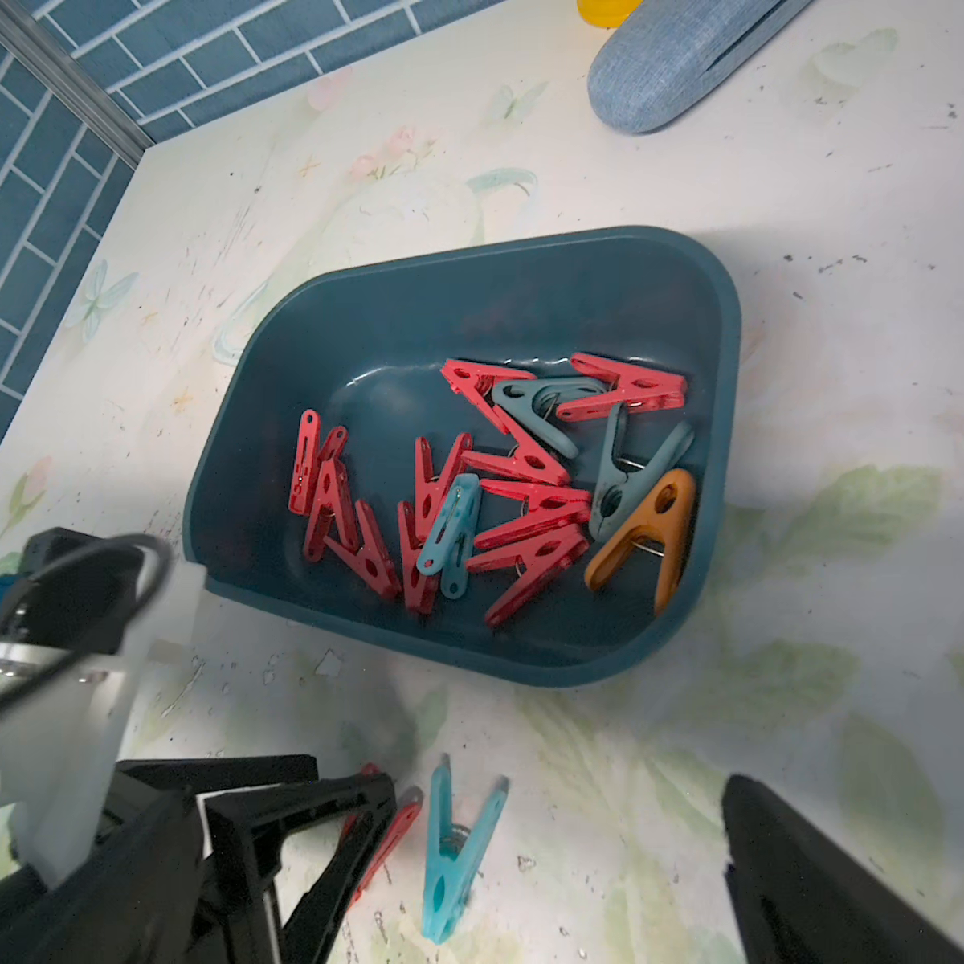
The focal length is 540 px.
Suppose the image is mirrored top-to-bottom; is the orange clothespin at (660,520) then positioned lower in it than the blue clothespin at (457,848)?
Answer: yes
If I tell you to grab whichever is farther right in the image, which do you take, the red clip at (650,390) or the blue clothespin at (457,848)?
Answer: the red clip
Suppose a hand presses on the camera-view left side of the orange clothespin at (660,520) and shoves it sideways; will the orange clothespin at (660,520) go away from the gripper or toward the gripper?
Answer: away from the gripper
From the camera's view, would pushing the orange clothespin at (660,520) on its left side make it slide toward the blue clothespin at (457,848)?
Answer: no
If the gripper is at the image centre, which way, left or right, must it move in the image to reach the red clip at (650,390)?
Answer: right
